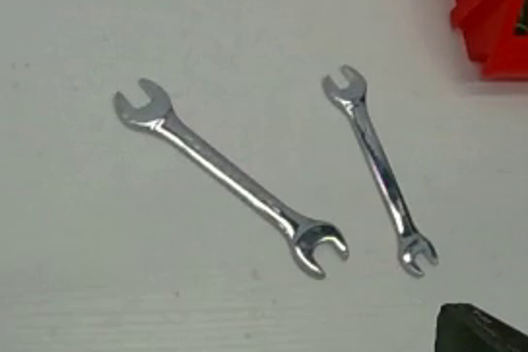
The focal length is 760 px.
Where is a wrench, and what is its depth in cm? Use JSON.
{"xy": [416, 246], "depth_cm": 48.9}
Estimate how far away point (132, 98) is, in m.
0.464
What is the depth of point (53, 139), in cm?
44.2
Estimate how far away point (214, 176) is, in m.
0.465
